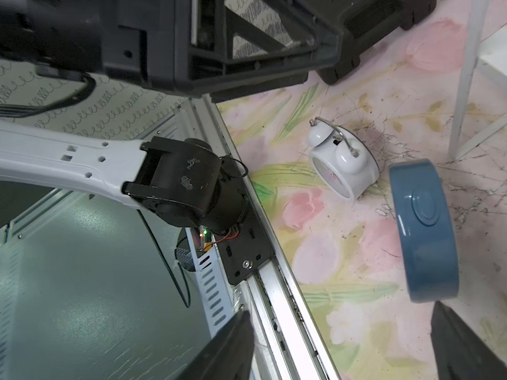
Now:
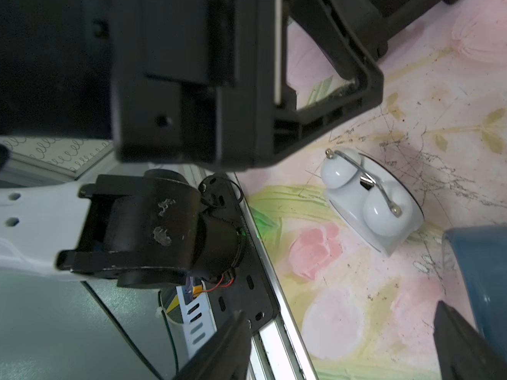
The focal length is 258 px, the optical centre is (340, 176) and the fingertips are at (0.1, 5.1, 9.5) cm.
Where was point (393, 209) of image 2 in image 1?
[352, 152]
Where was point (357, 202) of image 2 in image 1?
[330, 154]
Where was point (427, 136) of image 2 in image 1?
[388, 122]
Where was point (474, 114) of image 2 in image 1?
[421, 106]
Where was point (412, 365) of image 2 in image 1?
[373, 279]
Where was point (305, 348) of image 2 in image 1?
[294, 277]
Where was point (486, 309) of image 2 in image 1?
[402, 203]
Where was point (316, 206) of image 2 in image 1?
[304, 176]
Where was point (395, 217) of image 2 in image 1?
[354, 158]
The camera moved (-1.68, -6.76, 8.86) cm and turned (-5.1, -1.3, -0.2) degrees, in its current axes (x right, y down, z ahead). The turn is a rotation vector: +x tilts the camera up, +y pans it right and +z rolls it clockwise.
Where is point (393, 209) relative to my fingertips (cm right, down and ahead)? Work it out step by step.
In image 1: (352, 152)
Lens distortion: small
Corrected for the turn = (352, 152) rotated by (5.1, 1.3, 0.2) degrees = (358, 129)
Disparity in y = 129 − 209 = -80 px
Pixels from centre = 129 − 176 = -47 px
Depth = (focal length × move down − pixels from centre × move ahead) / disparity = (258 × (-6.76) − (-47) × 8.86) / (-80) = (-1744.08 − (-416.42)) / (-80) = -1327.66 / (-80) = 16.6 cm
Right of the camera = (x − centre x) × depth / focal length = (393 − 340) × 16.6 / 258 = 3.4 cm
Down from the camera = (y − centre y) × depth / focal length = (209 − 176) × 16.6 / 258 = 2.1 cm
Offset = (right, down, depth) − fingertips = (3.4, 2.1, 16.6) − (0.1, 5.1, 9.5) = (3.3, -3.0, 7.1) cm
Between the fingers? no
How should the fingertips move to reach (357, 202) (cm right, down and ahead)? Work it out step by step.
In image 1: (330, 154)
Lens distortion: small
Corrected for the turn = (330, 154) rotated by (5.1, 1.3, 0.2) degrees = (336, 131)
Disparity in y = 131 − 202 = -71 px
Pixels from centre = 131 − 176 = -45 px
Depth = (focal length × move down − pixels from centre × move ahead) / disparity = (258 × (-6.76) − (-45) × 8.86) / (-71) = (-1744.08 − (-398.7)) / (-71) = -1345.38 / (-71) = 18.9 cm
Right of the camera = (x − centre x) × depth / focal length = (357 − 340) × 18.9 / 258 = 1.2 cm
Down from the camera = (y − centre y) × depth / focal length = (202 − 176) × 18.9 / 258 = 1.9 cm
Offset = (right, down, depth) − fingertips = (1.2, 1.9, 18.9) − (0.1, 5.1, 9.5) = (1.1, -3.2, 9.4) cm
Between the fingers? no
